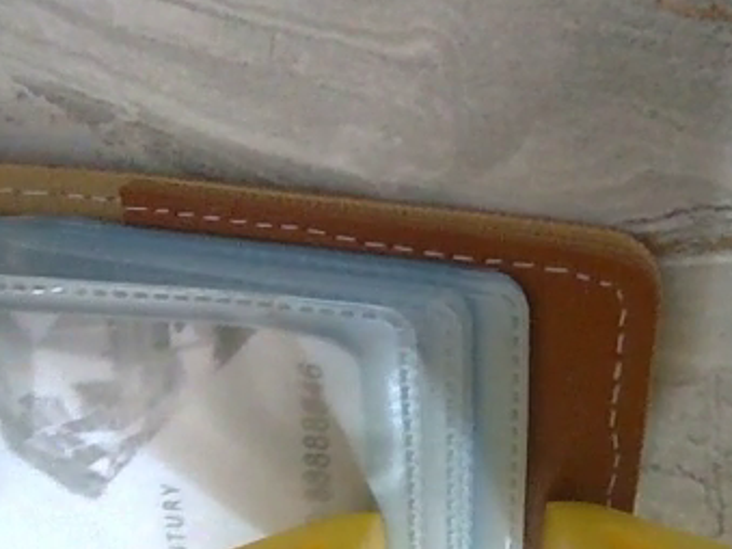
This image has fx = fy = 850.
From the lens, pixel (376, 35) is about 78 mm away.
The distance from pixel (372, 323) to pixel (551, 158) is 23 mm.
In this image, the depth of pixel (18, 545) is roughly 103 mm.
Relative to the camera, pixel (551, 158) sits at a depth of 76 mm.
Pixel (212, 20) appears at a camera distance of 85 mm.
The camera is separated from pixel (210, 517) by 96 mm.
From where the picture was taken, pixel (372, 323) is about 80 mm away.
